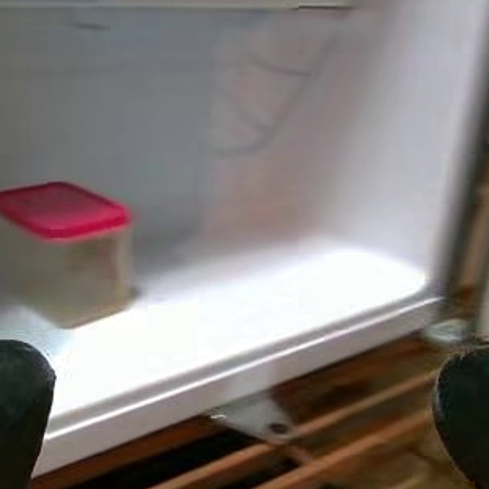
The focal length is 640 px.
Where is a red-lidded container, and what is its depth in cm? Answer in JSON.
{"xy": [60, 250], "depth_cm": 39.4}
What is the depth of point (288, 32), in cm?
51.6
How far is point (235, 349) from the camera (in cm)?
40.1
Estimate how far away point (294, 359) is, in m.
0.43
